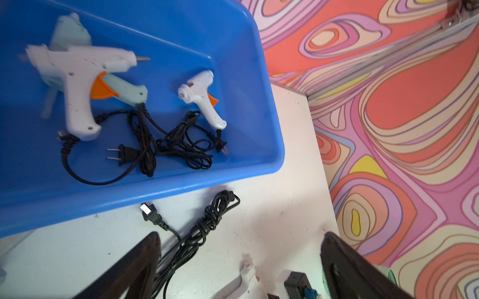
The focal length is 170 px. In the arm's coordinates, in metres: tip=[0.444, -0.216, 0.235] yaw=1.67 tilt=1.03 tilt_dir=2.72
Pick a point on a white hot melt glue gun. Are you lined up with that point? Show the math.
White hot melt glue gun: pixel (77, 65)
Spot straight below the gripper: (147, 226)
Offset right in the image ≈ -0.120 m
Offset up in the image ≈ 0.171 m
Image right, in the arm's axes = (cos(yaw), sin(yaw)) = (cos(1.67), sin(1.67)) = (-0.099, 0.995)
Image up, in the arm's axes = (-sin(yaw), cos(yaw)) = (-0.995, -0.099)
Move = offset right · image right + offset up · image up = -0.120 · (-0.099, 0.995) + 0.171 · (-0.995, -0.099) = (-0.158, -0.136) m
Goal = tip + move = (0.444, -0.216) + (-0.158, -0.136) = (0.286, -0.352) m
Length of the move = √((-0.158)² + (-0.136)²) = 0.208 m
Lined up (within 0.02 m)? 0.208 ≥ 0.02, so no
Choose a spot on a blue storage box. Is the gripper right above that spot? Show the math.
Blue storage box: pixel (193, 35)
Spot straight below the gripper: (147, 226)
Offset right in the image ≈ 0.015 m
Offset up in the image ≈ 0.338 m
Image right, in the arm's axes = (cos(yaw), sin(yaw)) = (cos(1.67), sin(1.67)) = (-0.099, 0.995)
Image up, in the arm's axes = (-sin(yaw), cos(yaw)) = (-0.995, -0.099)
Move = offset right · image right + offset up · image up = 0.015 · (-0.099, 0.995) + 0.338 · (-0.995, -0.099) = (-0.338, -0.019) m
Goal = tip + move = (0.444, -0.216) + (-0.338, -0.019) = (0.106, -0.235) m
Length of the move = √((-0.338)² + (-0.019)²) = 0.339 m
Lined up (within 0.02 m)? 0.339 ≥ 0.02, so no
